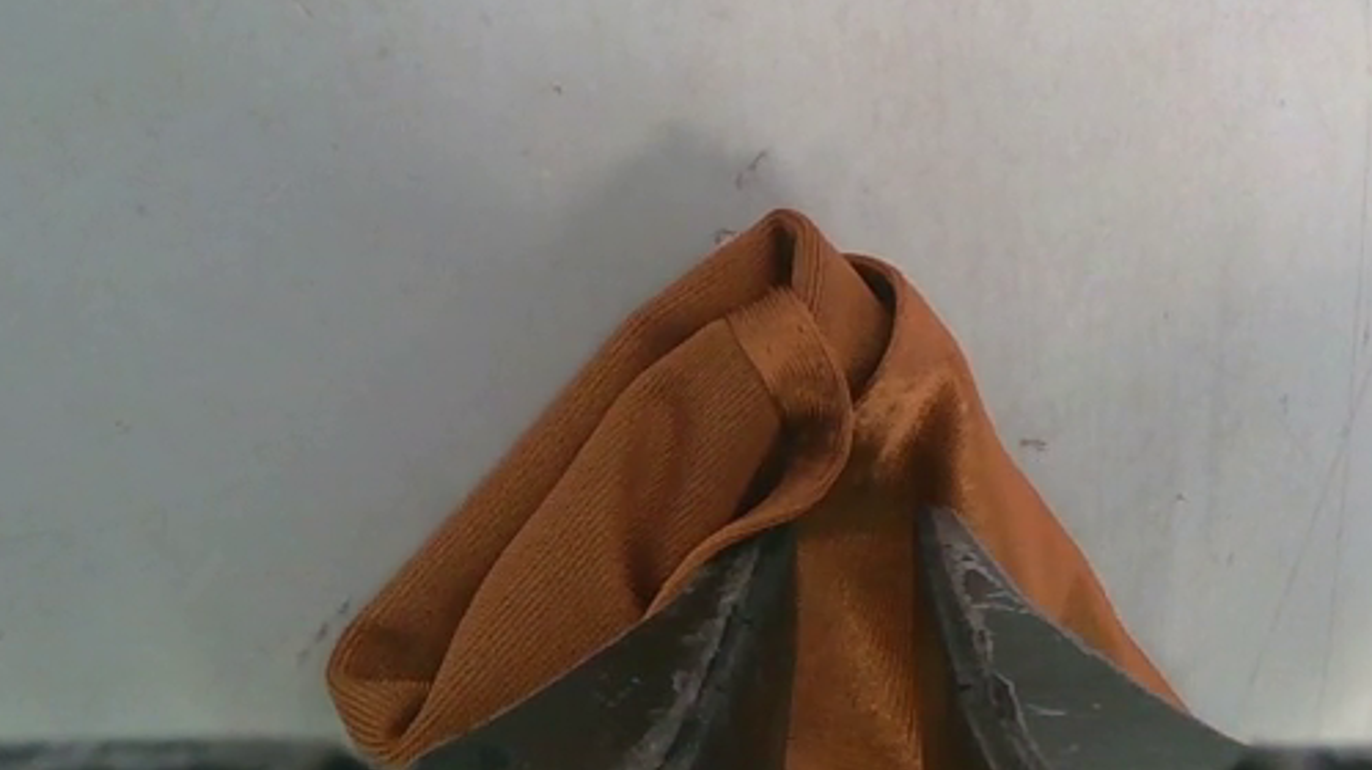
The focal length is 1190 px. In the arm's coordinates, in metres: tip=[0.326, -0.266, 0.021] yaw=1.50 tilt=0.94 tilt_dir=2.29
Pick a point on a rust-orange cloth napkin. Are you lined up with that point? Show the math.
Rust-orange cloth napkin: pixel (771, 405)
Where the gripper would land if it went straight down: (835, 530)
Error right in the picture ≈ -0.016 m
Error up in the picture ≈ 0.021 m
Picture right, in the arm's axes = (cos(yaw), sin(yaw)) = (cos(1.50), sin(1.50)) = (0.071, 0.997)
Picture up, in the arm's axes = (-sin(yaw), cos(yaw)) = (-0.997, 0.071)
Move = error right * picture right + error up * picture up = -0.016 * (0.071, 0.997) + 0.021 * (-0.997, 0.071) = (-0.022, -0.014) m
New position = tip + move = (0.326, -0.266) + (-0.022, -0.014) = (0.304, -0.280) m
Length of the move = sqrt((-0.022)^2 + (-0.014)^2) = 0.026 m
Lined up (within 0.02 m)? 0.026 >= 0.02, so no
